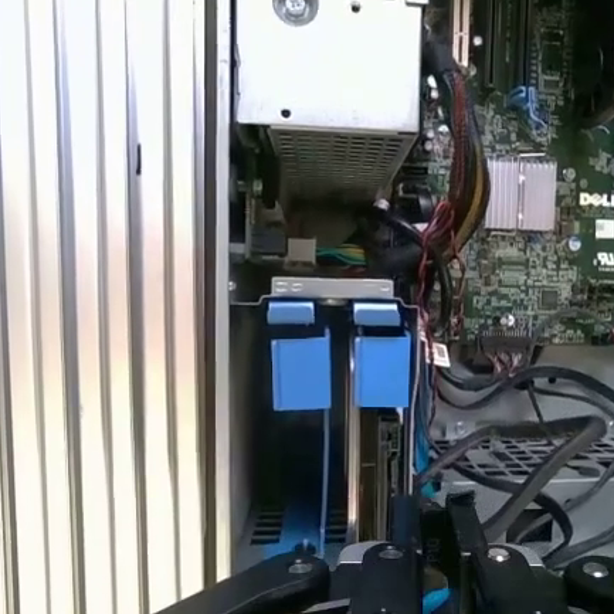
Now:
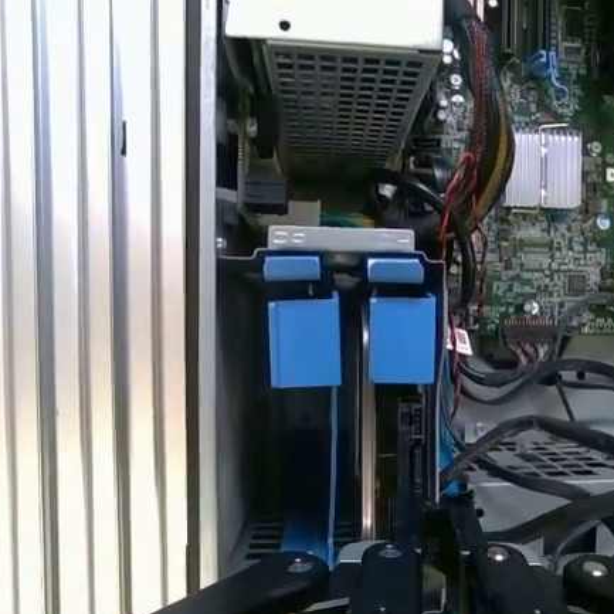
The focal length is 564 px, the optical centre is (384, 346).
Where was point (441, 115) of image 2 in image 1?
[428, 146]
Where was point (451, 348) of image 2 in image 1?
[430, 362]
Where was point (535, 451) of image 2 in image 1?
[506, 450]
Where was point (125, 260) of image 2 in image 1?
[141, 272]
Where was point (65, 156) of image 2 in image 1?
[86, 177]
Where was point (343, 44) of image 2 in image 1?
[335, 128]
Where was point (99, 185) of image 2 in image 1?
[117, 203]
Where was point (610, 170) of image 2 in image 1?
[583, 195]
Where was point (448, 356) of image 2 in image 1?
[427, 371]
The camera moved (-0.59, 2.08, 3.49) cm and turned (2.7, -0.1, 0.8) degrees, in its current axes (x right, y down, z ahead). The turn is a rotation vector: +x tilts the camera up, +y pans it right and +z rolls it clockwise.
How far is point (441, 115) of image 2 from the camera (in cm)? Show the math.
Match in image 1: (428, 146)
Lens distortion: small
Without the rotation = (428, 146) rotated by (-2.7, 0.1, -0.8) degrees = (426, 175)
Shift in y = 175 - 115 = 60 px
Pixels from centre = 175 - 346 = -171 px
Depth = (focal length × move down - pixels from centre × move ahead) / shift = (564 × 2.08 - (-171) × 3.49) / 60 = (1173.12 - (-596.79)) / 60 = 1769.91 / 60 = 29.5 cm
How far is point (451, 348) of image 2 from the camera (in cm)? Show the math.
Match in image 1: (430, 362)
Lens distortion: small
Without the rotation = (430, 362) rotated by (-2.7, 0.1, -0.8) degrees = (432, 388)
Shift in y = 388 - 348 = 40 px
Pixels from centre = 388 - 346 = 42 px
Depth = (focal length × move down - pixels from centre × move ahead) / shift = (564 × 2.08 - 42 × 3.49) / 40 = (1173.12 - 146.58) / 40 = 1026.54 / 40 = 25.7 cm
